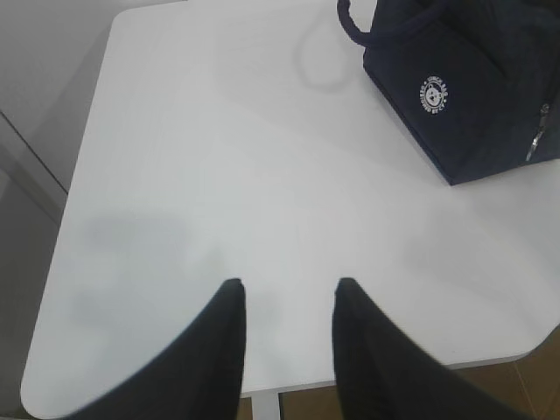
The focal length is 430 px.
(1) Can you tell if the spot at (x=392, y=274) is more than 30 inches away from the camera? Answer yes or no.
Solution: No.
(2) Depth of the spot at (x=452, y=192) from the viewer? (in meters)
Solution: About 0.423 meters.
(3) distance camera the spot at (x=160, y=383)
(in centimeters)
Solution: About 7.1 centimeters.
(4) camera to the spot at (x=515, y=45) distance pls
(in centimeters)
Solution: About 31.9 centimeters.
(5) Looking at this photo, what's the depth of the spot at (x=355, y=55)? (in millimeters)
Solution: About 579 millimeters.
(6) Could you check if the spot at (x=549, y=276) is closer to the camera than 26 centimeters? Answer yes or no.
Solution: No.
